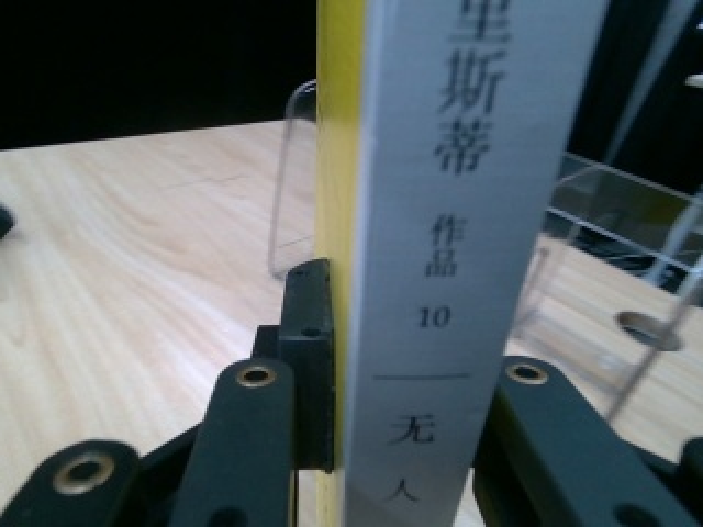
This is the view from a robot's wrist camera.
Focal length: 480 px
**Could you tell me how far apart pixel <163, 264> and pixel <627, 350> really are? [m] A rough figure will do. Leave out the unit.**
0.36

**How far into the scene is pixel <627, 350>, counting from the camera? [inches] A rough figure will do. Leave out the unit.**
14

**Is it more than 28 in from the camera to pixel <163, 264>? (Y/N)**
N

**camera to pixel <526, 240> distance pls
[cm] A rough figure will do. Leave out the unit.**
5

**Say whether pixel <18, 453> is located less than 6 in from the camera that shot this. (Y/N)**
N

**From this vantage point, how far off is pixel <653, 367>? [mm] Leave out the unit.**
355

